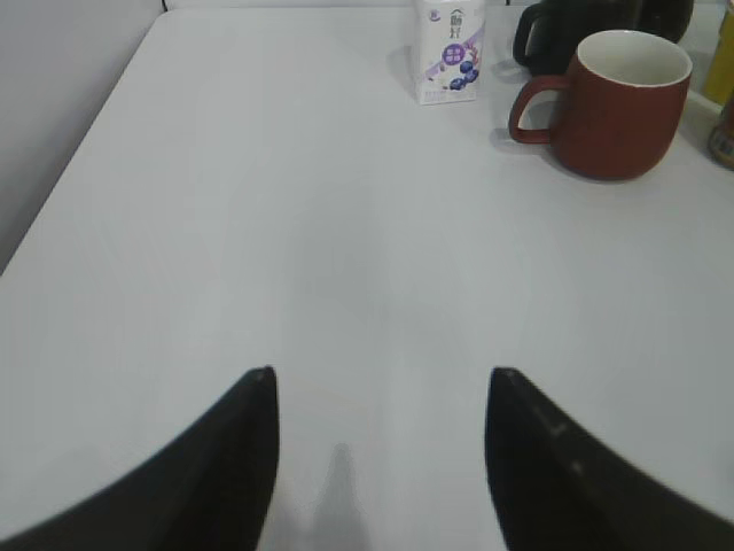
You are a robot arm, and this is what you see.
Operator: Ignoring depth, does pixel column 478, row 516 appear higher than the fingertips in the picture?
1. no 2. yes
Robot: 1
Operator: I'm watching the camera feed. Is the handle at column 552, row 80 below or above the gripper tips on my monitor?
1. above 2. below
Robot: 1
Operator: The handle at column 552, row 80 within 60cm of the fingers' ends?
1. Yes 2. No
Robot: 1
